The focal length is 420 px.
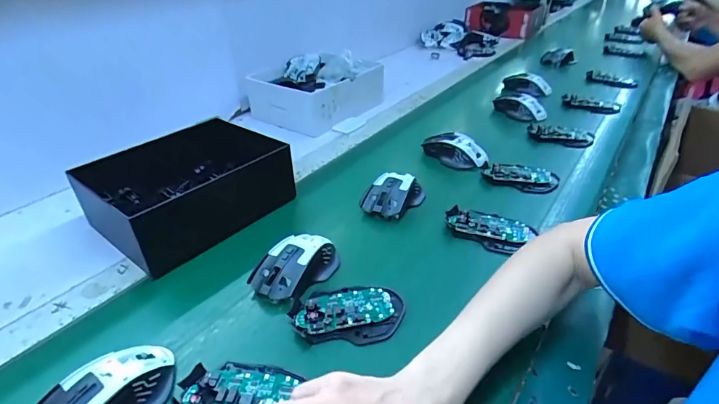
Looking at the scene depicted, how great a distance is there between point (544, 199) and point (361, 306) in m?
0.344

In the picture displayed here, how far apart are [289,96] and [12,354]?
0.554m

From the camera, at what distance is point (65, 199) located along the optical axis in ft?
2.127

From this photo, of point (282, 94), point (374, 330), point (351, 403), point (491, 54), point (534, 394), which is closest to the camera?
point (351, 403)

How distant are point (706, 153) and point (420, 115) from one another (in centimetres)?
52.4

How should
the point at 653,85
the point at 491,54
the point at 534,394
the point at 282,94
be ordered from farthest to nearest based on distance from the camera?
the point at 491,54 → the point at 653,85 → the point at 282,94 → the point at 534,394

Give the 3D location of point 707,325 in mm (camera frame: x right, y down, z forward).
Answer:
(226, 80, 269)

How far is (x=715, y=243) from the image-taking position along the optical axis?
0.255 m

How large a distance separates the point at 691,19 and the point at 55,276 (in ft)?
5.022

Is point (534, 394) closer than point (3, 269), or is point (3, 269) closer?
point (534, 394)

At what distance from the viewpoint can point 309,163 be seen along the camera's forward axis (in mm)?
708

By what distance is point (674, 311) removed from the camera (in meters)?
0.293

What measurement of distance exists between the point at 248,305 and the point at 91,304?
6.74 inches

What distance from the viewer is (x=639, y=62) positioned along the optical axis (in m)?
1.120

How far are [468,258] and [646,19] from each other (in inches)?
48.01

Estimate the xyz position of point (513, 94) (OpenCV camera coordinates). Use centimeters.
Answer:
(32.2, -22.5, 87.1)

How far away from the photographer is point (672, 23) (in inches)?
50.63

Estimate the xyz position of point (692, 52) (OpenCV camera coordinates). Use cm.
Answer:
(85.2, -38.2, 106.2)

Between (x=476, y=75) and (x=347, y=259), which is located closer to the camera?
(x=347, y=259)

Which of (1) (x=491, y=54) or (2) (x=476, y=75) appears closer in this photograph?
(2) (x=476, y=75)

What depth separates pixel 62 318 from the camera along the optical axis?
436 millimetres

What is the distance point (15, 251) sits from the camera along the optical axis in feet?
1.795

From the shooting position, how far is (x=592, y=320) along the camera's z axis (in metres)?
0.411
